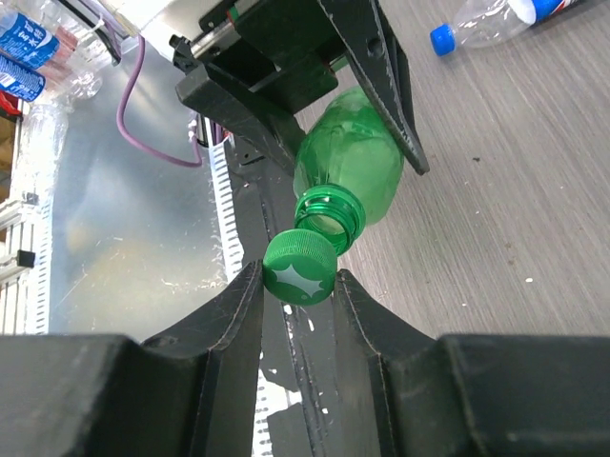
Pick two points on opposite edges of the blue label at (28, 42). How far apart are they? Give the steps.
Actual size ≈ 6.5 cm
Opposite edges: (17, 59), (39, 26)
Size in pixels = sqrt((39 - 17)^2 + (59 - 26)^2) = 40 px
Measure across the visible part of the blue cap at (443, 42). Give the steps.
Actual size ≈ 2.9 cm
Opposite edges: (439, 27), (446, 54)
Size in pixels = sqrt((446 - 439)^2 + (54 - 27)^2) = 28 px
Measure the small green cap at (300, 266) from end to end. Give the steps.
Actual size ≈ 2.9 cm
Opposite edges: (300, 229), (300, 305)
Size in pixels = 305 - 229 = 76 px
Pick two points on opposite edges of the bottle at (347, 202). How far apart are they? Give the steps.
Actual size ≈ 5.1 cm
Opposite edges: (294, 185), (384, 215)
Size in pixels = sqrt((384 - 294)^2 + (215 - 185)^2) = 95 px
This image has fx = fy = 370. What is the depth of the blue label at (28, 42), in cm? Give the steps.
Distance = focal length * actual size / size in pixels = 370 * 6.5 / 40 = 60.1 cm
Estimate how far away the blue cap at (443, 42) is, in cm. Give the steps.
Distance = focal length * actual size / size in pixels = 370 * 2.9 / 28 = 38.3 cm
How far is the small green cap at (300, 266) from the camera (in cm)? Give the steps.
Distance = focal length * actual size / size in pixels = 370 * 2.9 / 76 = 14.1 cm
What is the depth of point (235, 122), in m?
0.205
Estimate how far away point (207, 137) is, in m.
0.556
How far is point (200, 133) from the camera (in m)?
0.562
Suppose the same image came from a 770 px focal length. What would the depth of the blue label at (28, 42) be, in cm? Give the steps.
Distance = focal length * actual size / size in pixels = 770 * 6.5 / 40 = 125.1 cm
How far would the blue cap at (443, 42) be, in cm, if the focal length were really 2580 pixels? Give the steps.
Distance = focal length * actual size / size in pixels = 2580 * 2.9 / 28 = 267.2 cm
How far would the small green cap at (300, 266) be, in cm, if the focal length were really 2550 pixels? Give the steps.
Distance = focal length * actual size / size in pixels = 2550 * 2.9 / 76 = 97.3 cm
